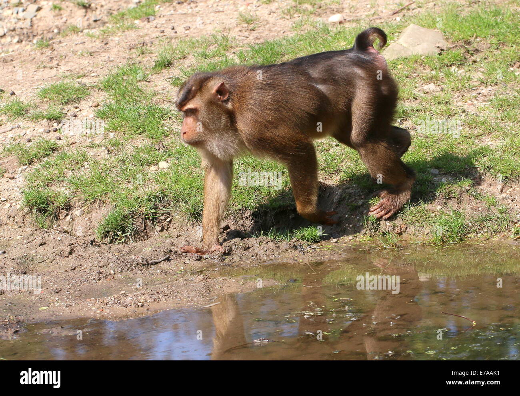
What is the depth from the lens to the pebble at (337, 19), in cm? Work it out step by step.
Opposite edges: (327, 20), (344, 17)
Physical size across the line of sight ≈ 30.4 cm
Apparent size = √((344 - 327)² + (20 - 17)²) = 17 px
Focal length ≈ 570 px
Depth = focal length · physical size / apparent size = 570 · 30.4 / 17 = 1019.3 cm
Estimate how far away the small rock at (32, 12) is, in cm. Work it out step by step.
Opposite edges: (36, 4), (25, 19)
Physical size across the line of sight ≈ 36.9 cm
Apparent size = √((36 - 25)² + (19 - 4)²) = 19 px
Depth = focal length · physical size / apparent size = 570 · 36.9 / 19 = 1107.0 cm
